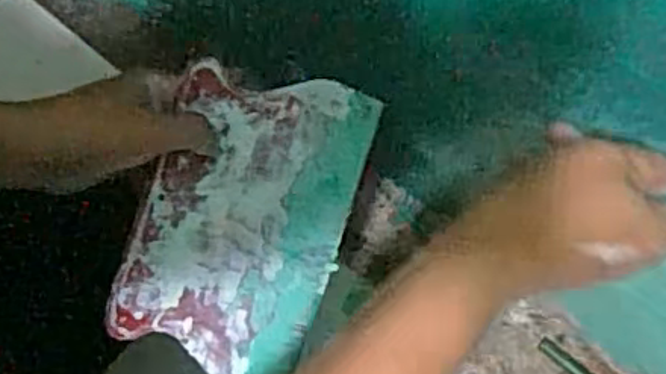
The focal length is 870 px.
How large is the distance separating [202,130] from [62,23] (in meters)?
0.55

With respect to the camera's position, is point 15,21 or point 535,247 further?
point 15,21

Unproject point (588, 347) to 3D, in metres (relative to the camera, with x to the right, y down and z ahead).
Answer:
(0.230, 0.146, 0.820)

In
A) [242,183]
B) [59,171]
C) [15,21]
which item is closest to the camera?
[59,171]

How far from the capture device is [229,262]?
0.56 meters

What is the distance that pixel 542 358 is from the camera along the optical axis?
82.7cm

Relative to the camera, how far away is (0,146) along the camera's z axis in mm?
487

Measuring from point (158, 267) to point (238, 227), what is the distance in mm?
59

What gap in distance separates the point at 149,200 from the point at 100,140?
0.172 feet

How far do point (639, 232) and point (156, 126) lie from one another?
26.5 cm

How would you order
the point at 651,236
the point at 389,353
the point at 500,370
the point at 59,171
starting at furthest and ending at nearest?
the point at 500,370 → the point at 59,171 → the point at 651,236 → the point at 389,353

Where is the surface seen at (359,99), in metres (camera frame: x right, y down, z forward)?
(0.017, -0.059, 0.594)

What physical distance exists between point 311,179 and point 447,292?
0.712 ft

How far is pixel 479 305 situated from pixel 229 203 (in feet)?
0.72

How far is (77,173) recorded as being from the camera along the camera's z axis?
50.8cm

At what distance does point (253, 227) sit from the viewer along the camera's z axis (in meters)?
0.57

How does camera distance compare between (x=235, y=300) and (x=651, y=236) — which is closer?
(x=651, y=236)

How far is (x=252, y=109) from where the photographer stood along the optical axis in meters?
0.55

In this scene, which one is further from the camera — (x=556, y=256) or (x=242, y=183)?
(x=242, y=183)

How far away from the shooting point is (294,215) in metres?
0.58

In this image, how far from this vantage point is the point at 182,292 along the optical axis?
547 mm

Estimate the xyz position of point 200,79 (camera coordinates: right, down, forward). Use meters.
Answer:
(-0.082, -0.067, 0.537)

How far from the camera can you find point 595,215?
0.39 meters
